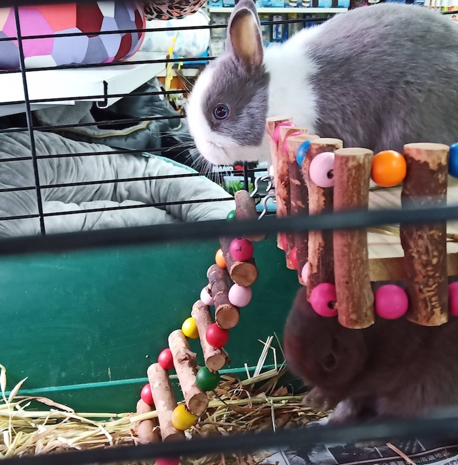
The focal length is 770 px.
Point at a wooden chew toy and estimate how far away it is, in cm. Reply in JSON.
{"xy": [425, 235], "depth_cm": 38.6}
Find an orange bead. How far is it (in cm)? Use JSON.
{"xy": [389, 168], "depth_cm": 38.2}
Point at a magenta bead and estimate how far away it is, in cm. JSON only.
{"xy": [390, 301], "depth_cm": 40.6}
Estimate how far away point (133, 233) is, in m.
0.259
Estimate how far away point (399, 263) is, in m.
0.417
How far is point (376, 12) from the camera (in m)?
0.547
